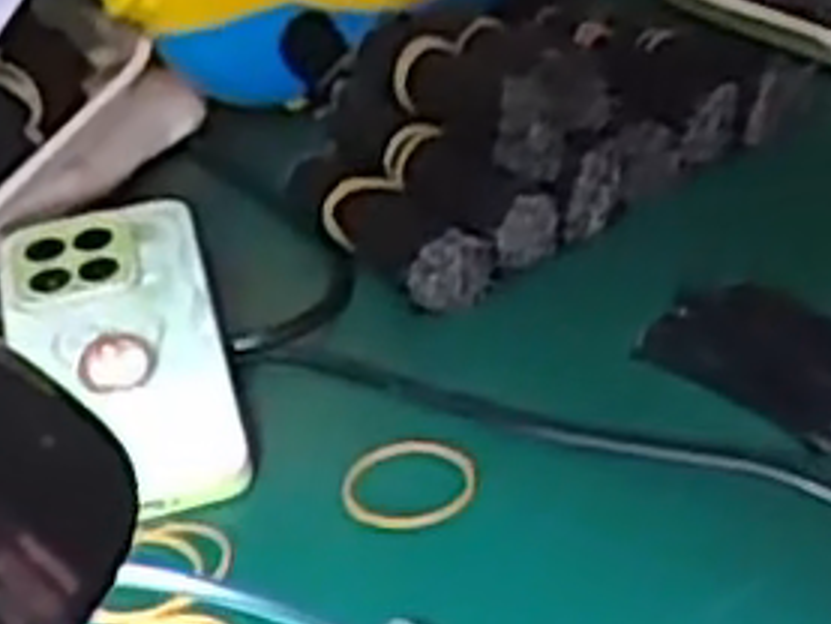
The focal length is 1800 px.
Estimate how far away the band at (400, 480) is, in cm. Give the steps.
Edge pixels: (341, 485), (479, 485)
True size: about 4.6 cm
Size in pixels = 479 - 341 = 138 px
Distance = focal length * true size / size in pixels = 1800 * 4.6 / 138 = 60.0 cm
